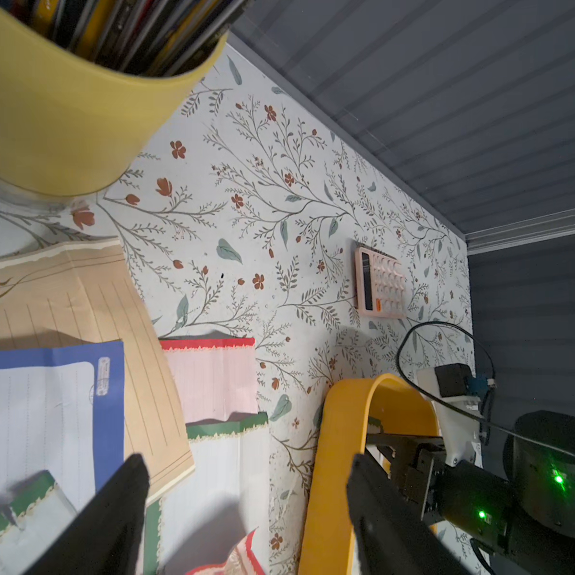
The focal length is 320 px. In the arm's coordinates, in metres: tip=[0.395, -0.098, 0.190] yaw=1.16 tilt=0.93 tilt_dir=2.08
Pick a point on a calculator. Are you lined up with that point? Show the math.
Calculator: pixel (378, 276)
Where the gripper would land if lowered vertically: (97, 411)
Error right in the image ≈ 0.359 m
Error up in the image ≈ 0.142 m
Image right, in the arm's axes = (cos(yaw), sin(yaw)) = (cos(1.16), sin(1.16)) = (0.399, 0.917)
Image up, in the arm's axes = (-sin(yaw), cos(yaw)) = (-0.917, 0.399)
Move = error right × image right + error up × image up = 0.359 × (0.399, 0.917) + 0.142 × (-0.917, 0.399) = (0.013, 0.386) m
New position = tip + move = (0.395, -0.098) + (0.013, 0.386) = (0.408, 0.288) m
Distance to move = √(0.013² + 0.386²) = 0.386 m
Lined up (within 0.02 m)? 0.386 ≥ 0.02, so no
